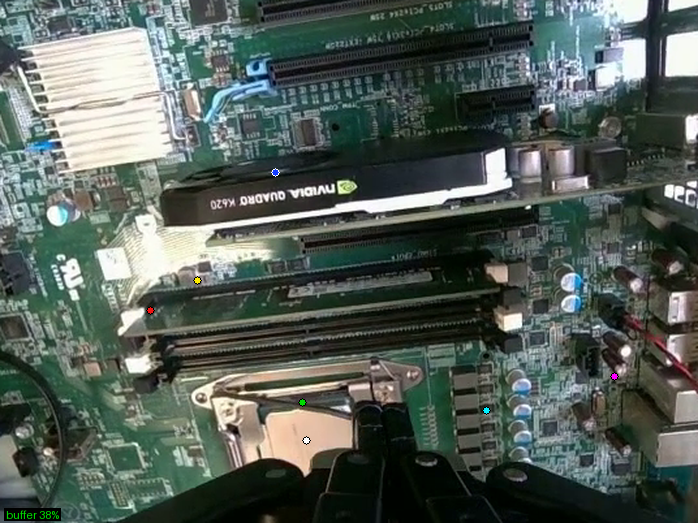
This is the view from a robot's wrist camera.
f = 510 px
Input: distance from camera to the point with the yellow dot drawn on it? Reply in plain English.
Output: The point with the yellow dot drawn on it sits about 21.1 cm away.
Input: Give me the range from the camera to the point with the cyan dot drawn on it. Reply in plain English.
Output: About 22.9 cm from the camera.
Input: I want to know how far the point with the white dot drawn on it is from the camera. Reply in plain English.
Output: 22.7 cm from the camera.
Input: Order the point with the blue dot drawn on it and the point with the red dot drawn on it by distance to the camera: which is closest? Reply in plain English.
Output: It's the point with the blue dot drawn on it.
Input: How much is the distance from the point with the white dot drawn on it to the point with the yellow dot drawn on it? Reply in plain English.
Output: Around 8.6 cm.
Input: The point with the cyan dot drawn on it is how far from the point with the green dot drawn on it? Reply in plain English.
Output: Straight line: 8.2 cm.
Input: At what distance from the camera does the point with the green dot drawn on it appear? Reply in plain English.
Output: It's roughly 22.3 cm from the lens.
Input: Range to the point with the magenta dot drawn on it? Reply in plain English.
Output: Approximately 22.3 cm.
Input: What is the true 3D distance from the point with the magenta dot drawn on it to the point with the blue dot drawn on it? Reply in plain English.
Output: The distance is about 17.7 cm.
